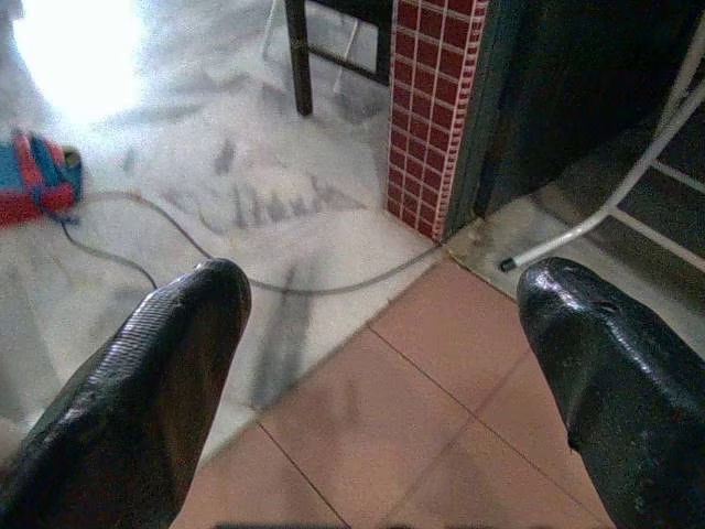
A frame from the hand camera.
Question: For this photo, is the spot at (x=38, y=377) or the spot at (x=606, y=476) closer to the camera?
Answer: spot at (x=606, y=476)

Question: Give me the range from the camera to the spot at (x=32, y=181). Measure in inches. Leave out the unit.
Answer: 43.6

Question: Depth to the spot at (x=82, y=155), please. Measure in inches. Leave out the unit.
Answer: 49.0

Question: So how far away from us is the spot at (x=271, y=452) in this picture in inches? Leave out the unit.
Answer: 29.5

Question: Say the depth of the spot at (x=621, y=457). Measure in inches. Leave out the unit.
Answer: 2.6

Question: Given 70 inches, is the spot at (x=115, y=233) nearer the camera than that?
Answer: yes

